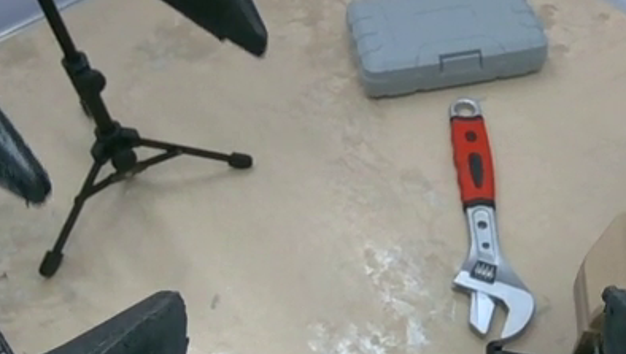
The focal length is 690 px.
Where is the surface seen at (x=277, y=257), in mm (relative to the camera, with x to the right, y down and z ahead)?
(-27, 64, 572)

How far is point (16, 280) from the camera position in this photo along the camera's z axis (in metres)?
0.588

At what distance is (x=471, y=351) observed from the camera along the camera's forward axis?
0.518 metres

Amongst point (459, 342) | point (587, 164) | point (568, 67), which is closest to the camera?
point (459, 342)

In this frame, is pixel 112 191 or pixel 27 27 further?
pixel 27 27

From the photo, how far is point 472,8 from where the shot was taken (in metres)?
0.668

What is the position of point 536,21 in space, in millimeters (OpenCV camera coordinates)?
(220, -153, 650)

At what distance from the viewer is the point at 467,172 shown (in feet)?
1.885

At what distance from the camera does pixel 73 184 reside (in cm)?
62.7

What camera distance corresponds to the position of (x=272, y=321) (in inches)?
21.58

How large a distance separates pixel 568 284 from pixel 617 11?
31.0 cm

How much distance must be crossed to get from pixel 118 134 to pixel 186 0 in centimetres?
34.2

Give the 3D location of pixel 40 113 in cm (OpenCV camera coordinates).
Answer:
(-25.0, -6.1, 67.1)

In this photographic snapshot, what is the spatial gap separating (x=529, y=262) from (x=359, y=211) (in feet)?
0.475

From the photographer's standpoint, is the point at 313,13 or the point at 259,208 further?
the point at 313,13

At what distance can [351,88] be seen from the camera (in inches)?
25.44

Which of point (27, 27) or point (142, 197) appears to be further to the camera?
point (27, 27)

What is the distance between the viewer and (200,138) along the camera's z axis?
0.635 metres

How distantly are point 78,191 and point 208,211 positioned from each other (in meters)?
0.117

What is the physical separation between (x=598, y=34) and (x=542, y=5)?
64 millimetres

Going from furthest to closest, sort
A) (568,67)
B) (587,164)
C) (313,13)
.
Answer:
1. (313,13)
2. (568,67)
3. (587,164)

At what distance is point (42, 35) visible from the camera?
2.355ft

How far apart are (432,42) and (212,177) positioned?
0.241 meters
